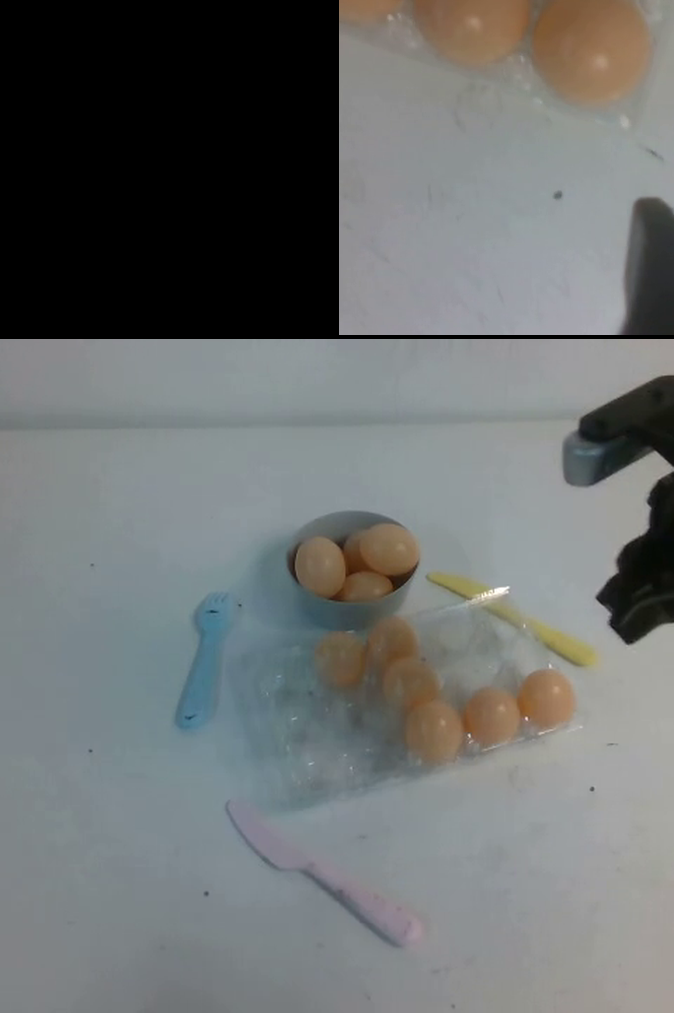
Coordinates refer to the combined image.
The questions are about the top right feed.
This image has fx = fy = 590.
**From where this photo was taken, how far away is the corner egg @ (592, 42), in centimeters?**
20.9 cm

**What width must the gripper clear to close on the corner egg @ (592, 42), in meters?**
0.046 m

